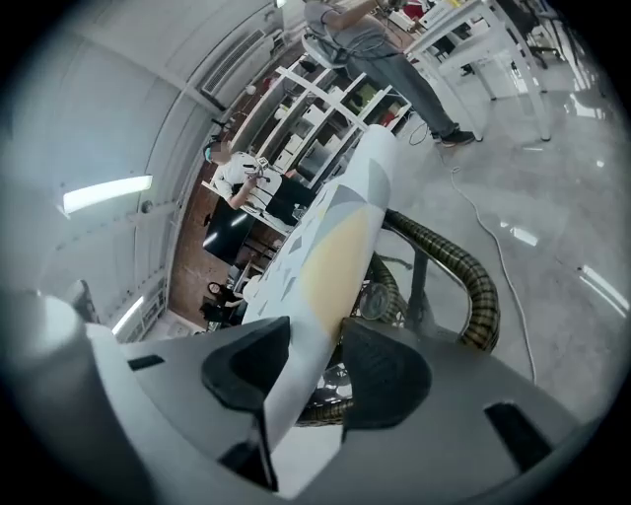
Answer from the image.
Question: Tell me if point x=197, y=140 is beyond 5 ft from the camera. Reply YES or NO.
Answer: YES

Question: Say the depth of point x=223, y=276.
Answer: 10.2 ft

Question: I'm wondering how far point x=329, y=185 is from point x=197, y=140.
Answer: 10.4 ft

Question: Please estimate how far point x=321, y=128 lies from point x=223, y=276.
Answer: 12.0 ft

